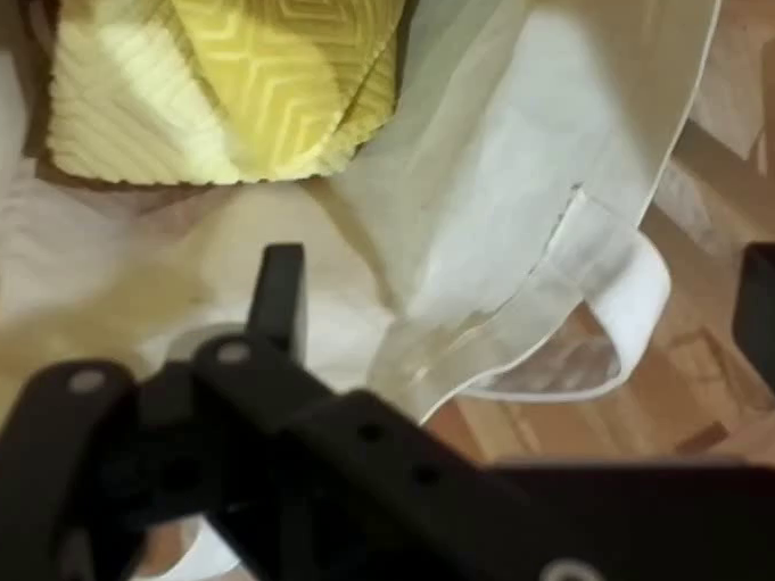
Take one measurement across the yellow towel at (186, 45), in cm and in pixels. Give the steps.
True size ~ 17.5 cm
Opposite edges: (57, 42), (395, 51)
Size in pixels = sqrt((395 - 57)**2 + (51 - 42)**2) = 338 px
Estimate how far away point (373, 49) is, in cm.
44.3
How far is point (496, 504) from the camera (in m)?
0.080
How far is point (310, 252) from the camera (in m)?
0.410
